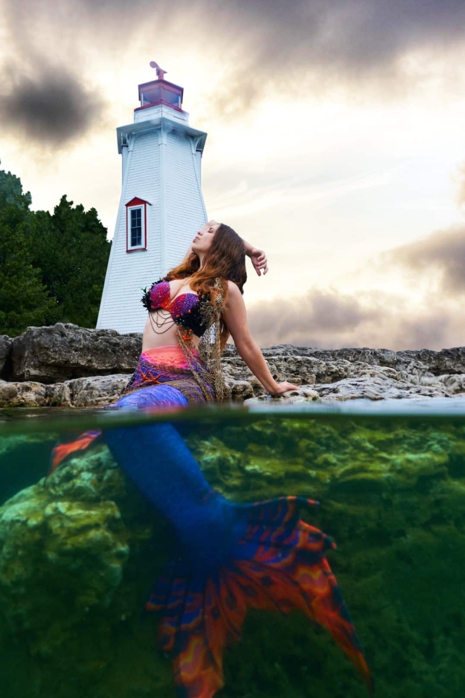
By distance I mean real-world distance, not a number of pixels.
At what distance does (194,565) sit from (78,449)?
39.4 inches

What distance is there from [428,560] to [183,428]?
1600 mm

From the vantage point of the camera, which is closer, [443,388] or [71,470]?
[71,470]

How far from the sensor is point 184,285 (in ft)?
15.4

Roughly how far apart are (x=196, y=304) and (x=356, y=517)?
5.91ft

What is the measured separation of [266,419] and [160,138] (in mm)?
20296

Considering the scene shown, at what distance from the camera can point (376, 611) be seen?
333 cm

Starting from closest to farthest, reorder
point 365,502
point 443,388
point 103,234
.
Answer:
point 365,502 → point 443,388 → point 103,234

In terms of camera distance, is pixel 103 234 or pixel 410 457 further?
pixel 103 234

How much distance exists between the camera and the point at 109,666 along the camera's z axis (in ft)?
10.1

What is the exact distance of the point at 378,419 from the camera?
3.93 metres

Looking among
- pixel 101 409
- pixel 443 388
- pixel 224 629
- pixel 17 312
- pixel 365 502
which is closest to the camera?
pixel 224 629

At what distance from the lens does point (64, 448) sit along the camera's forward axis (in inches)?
148

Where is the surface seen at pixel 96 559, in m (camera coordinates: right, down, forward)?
(-0.70, 1.09, 3.28)

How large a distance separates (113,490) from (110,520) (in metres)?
0.18

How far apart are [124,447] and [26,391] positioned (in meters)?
3.66

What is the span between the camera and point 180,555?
10.6 ft

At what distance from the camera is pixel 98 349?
308 inches

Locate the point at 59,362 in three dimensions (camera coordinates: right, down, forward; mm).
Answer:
(-2060, 158, 7569)

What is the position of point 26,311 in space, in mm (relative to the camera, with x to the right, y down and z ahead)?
(-8742, -1564, 27012)

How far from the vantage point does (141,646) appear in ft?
10.2

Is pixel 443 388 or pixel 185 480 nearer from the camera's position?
pixel 185 480

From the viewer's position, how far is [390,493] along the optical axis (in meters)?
3.66
